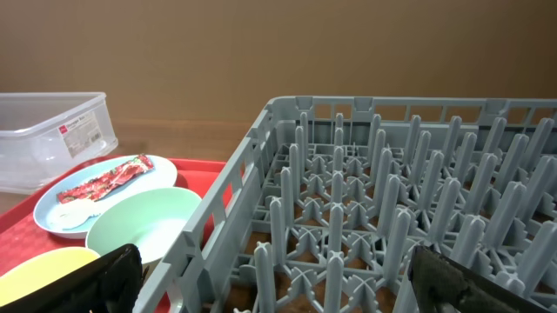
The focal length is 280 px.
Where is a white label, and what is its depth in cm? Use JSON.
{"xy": [80, 130], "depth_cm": 48.3}
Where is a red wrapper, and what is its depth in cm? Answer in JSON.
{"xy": [91, 190], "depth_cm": 41.0}
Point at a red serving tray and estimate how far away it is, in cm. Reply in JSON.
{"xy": [26, 242], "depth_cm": 34.2}
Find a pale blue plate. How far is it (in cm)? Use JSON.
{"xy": [159, 178], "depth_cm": 43.9}
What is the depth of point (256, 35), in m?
0.561
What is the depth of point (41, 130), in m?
0.415
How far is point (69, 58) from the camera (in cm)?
67.0
